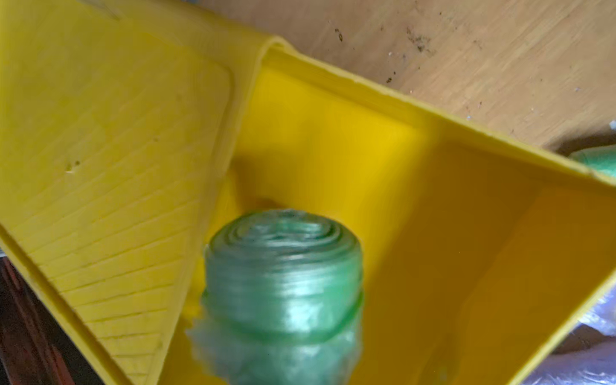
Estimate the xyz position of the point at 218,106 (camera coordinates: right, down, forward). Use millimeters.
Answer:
(-30, -26, 94)

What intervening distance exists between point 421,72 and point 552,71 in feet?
0.304

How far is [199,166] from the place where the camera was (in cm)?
10.0

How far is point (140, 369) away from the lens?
0.424ft

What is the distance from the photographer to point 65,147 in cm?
13.2

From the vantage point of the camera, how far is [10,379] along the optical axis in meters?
0.388

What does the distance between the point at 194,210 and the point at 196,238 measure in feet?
0.033

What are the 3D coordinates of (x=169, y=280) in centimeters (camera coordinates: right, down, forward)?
(-5.8, 3.5, 11.4)

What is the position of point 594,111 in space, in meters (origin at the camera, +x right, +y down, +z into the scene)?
(0.211, -0.056, 0.241)

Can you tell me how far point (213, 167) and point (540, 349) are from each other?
113 mm

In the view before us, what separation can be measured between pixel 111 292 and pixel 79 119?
79 millimetres

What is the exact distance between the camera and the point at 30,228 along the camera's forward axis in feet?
0.512

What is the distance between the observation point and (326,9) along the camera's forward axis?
306 millimetres

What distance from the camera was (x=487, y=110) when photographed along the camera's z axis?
0.867ft

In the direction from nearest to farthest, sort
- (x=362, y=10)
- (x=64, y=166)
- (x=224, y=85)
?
(x=224, y=85), (x=64, y=166), (x=362, y=10)

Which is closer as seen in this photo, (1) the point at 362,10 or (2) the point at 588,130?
(2) the point at 588,130

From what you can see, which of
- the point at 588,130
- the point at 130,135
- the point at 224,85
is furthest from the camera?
the point at 588,130

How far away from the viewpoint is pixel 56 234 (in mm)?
145

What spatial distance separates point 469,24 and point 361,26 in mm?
91

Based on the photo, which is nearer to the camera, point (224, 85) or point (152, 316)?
point (224, 85)

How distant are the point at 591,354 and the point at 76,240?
366mm

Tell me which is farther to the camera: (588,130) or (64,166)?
(588,130)

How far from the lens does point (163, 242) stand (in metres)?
0.113
